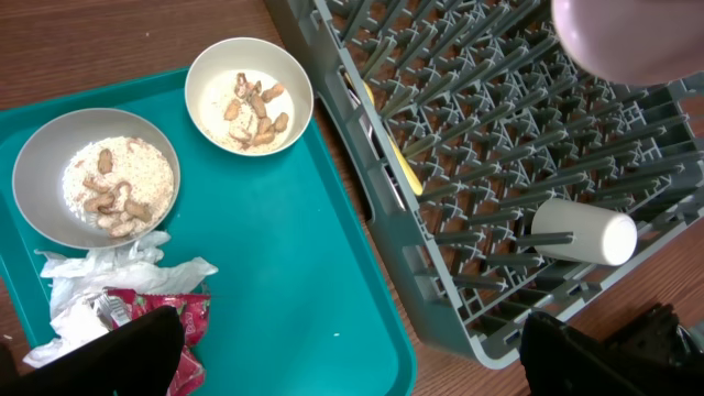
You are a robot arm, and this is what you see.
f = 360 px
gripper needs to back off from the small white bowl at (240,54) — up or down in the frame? Down
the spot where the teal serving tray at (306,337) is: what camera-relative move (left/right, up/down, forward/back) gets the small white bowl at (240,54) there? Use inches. 2.6 inches right, 11.4 inches down and 0.2 inches forward
